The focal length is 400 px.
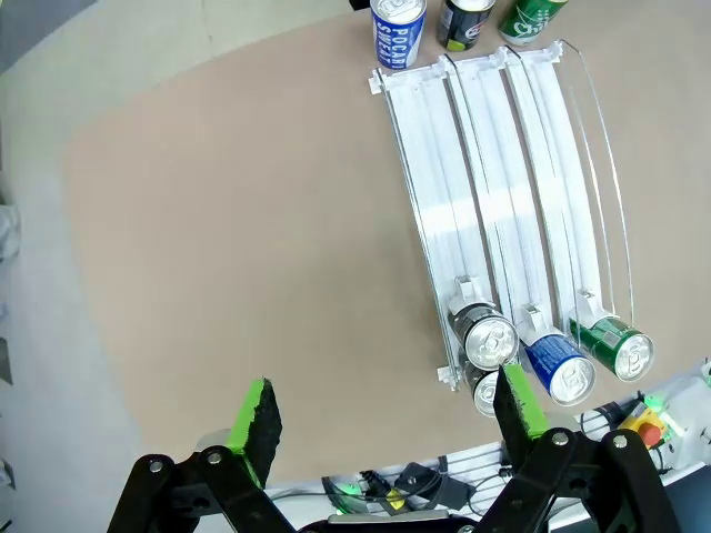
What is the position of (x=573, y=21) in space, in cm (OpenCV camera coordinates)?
(29.1, -33.3, 40.5)

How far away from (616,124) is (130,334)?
0.737 metres

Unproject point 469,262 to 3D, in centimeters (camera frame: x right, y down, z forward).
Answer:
(13.5, -1.1, 46.2)

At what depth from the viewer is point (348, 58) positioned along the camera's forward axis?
44.0cm

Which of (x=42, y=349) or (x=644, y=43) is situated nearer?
(x=644, y=43)

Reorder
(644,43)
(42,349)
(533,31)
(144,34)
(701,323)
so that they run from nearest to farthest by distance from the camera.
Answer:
(533,31) < (644,43) < (701,323) < (144,34) < (42,349)

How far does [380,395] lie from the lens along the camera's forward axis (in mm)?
507

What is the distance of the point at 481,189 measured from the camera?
0.448 metres

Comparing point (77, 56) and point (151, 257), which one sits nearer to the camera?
point (151, 257)

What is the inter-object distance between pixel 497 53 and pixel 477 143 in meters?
0.118

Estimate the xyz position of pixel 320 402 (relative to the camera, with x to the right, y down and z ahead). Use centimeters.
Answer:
(-4.6, 17.3, 51.5)

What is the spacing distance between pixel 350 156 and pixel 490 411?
32.1 centimetres

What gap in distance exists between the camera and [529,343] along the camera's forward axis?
1.352 feet

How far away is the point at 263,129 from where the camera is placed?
0.462 meters

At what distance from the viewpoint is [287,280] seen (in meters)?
0.491

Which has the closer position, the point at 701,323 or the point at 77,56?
the point at 701,323

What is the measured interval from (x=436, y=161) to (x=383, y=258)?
0.424 feet

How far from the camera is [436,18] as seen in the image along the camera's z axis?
0.420 meters

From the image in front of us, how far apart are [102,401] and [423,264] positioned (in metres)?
1.790

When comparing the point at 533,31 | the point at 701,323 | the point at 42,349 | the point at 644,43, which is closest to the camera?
the point at 533,31

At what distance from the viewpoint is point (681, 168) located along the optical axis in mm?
423

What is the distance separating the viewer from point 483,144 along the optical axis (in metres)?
0.439

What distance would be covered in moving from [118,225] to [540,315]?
1.854ft
